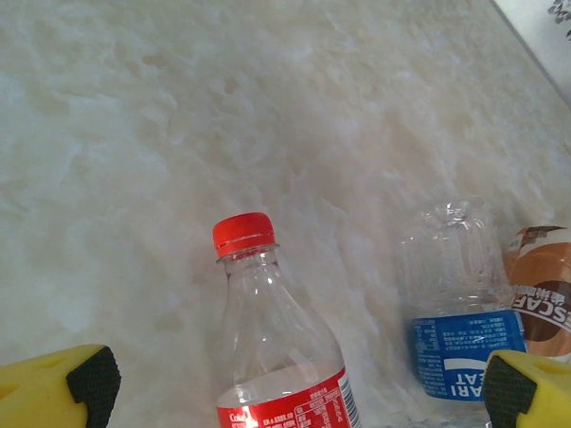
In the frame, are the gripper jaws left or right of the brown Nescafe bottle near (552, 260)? left
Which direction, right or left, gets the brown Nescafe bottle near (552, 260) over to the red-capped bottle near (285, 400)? left
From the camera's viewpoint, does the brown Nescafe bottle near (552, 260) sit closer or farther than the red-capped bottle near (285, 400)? farther
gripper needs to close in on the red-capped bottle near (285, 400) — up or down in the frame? down
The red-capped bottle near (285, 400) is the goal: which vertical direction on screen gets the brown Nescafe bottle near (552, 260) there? down
